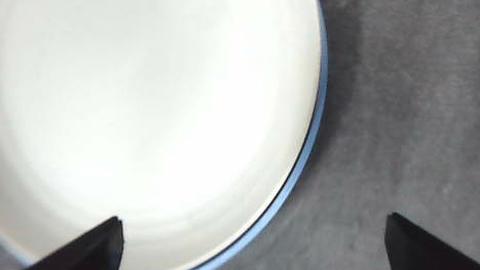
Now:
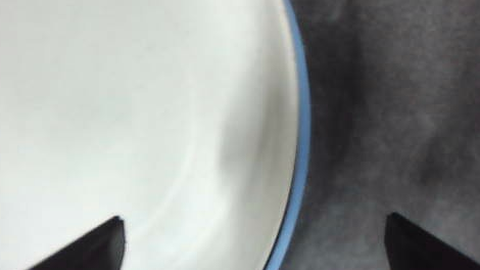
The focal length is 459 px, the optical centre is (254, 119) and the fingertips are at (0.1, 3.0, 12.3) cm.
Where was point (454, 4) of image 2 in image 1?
out of view
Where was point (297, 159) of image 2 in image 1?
[316, 107]
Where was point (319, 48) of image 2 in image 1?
[331, 26]
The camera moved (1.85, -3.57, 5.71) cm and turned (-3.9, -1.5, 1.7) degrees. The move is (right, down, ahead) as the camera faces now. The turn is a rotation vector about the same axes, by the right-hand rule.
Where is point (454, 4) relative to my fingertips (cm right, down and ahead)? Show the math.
Match in image 1: out of view, so can't triangulate
Depth by eye ≈ 14.4 cm
Right of the camera = (x - centre x) × depth / focal length = (454 - 254) × 14.4 / 459 = 6.3 cm
Down from the camera = (y - centre y) × depth / focal length = (4 - 119) × 14.4 / 459 = -3.6 cm
Offset = (right, down, depth) - fingertips = (6.3, -3.6, 14.4) - (0.1, 3.0, 12.3) = (6.2, -6.6, 2.1) cm
Would closing now pinch that exact spot? no
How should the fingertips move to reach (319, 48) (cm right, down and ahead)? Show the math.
Match in image 1: (331, 26)
Lens distortion: small
Corrected for the turn = (331, 26) rotated by (3.9, 1.5, -1.7) degrees = (341, -10)
Disparity in y = -10 - 48 = -58 px
Pixels from centre = -10 - 119 = -129 px
Depth = (focal length × move down - pixels from centre × move ahead) / disparity = (459 × (-3.57) - (-129) × 5.71) / (-58) = (-1638.63 - (-736.59)) / (-58) = -902.04 / (-58) = 15.6 cm
Right of the camera = (x - centre x) × depth / focal length = (319 - 254) × 15.6 / 459 = 2.2 cm
Down from the camera = (y - centre y) × depth / focal length = (48 - 119) × 15.6 / 459 = -2.4 cm
Offset = (right, down, depth) - fingertips = (2.2, -2.4, 15.6) - (0.1, 3.0, 12.3) = (2.1, -5.4, 3.3) cm
Would closing now pinch that exact spot? no
